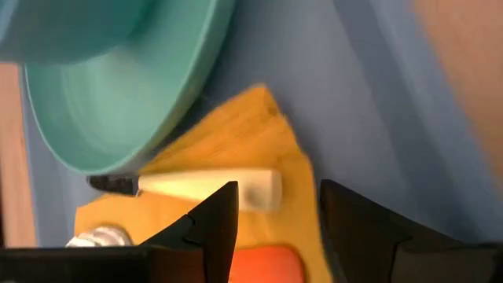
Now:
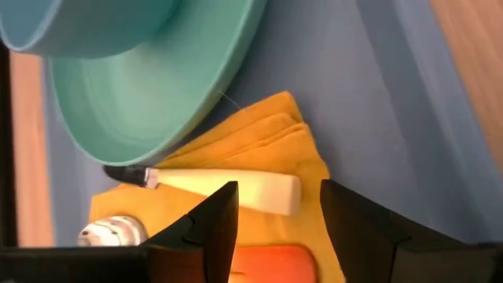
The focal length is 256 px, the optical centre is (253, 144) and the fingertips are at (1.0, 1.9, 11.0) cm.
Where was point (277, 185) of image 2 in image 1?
[259, 183]
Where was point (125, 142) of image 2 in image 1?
[103, 149]
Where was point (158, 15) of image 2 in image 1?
[129, 15]
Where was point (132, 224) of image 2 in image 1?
[117, 234]
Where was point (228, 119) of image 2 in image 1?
[205, 118]
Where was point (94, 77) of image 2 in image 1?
[72, 82]
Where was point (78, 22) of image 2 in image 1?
[41, 22]
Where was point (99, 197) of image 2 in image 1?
[83, 209]
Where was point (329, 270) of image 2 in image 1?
[317, 272]
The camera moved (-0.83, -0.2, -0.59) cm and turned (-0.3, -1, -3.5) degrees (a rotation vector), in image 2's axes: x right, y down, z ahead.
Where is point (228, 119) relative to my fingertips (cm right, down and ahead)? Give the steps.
Same point in image 1: (205, 118)
Lens distortion: small
With the camera's turn undone = (205, 118) rotated by (0.3, 1, 3.5) degrees = (211, 114)
Shift in x = 211 - 228 = -17 px
Pixels from centre = 211 - 253 = -42 px
Depth = (focal length · move right - pixels from centre · move ahead) / shift = (256 · (-0.83) - (-42) · (-0.59)) / (-17) = (-212.48 - 24.78) / (-17) = -237.26 / (-17) = 14.0 cm
Right of the camera = (x - centre x) · depth / focal length = (228 - 253) · 14.0 / 256 = -1.4 cm
Down from the camera = (y - centre y) · depth / focal length = (119 - 144) · 14.0 / 256 = -1.4 cm
From the fingertips = (right, down, depth) - fingertips = (-1.4, -1.4, 14.0) - (1.0, 1.9, 11.0) = (-2.4, -3.3, 3.0) cm
Between the fingers? no
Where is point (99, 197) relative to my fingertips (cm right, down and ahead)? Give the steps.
Same point in image 1: (83, 209)
Lens distortion: small
With the camera's turn undone = (83, 209) rotated by (0.3, 1, 3.5) degrees = (86, 197)
Shift in x = 86 - 99 = -13 px
Pixels from centre = 86 - 253 = -167 px
Depth = (focal length · move right - pixels from centre · move ahead) / shift = (256 · (-0.83) - (-167) · (-0.59)) / (-13) = (-212.48 - 98.53) / (-13) = -311.01 / (-13) = 23.9 cm
Right of the camera ≈ -14.6 cm
Down from the camera ≈ 5.1 cm
From the fingertips = (right, down, depth) - fingertips = (-14.6, 5.1, 23.9) - (1.0, 1.9, 11.0) = (-15.6, 3.2, 12.9) cm
Between the fingers? no
